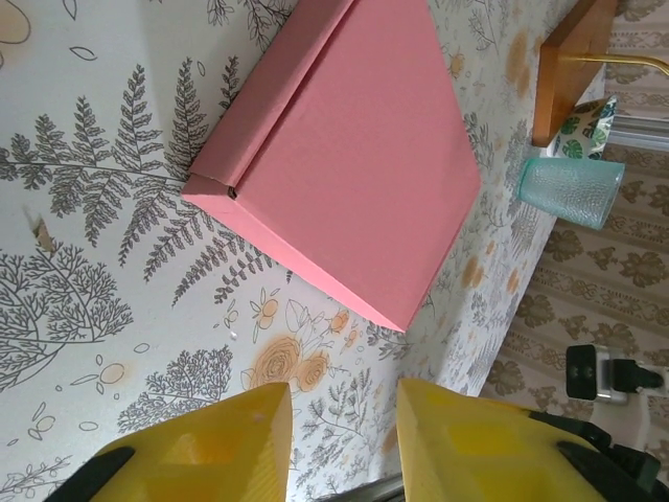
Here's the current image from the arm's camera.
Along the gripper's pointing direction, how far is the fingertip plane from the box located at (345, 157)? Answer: 0.11 meters
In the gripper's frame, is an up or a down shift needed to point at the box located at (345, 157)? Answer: Up
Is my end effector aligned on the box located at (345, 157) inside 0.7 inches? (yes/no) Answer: No
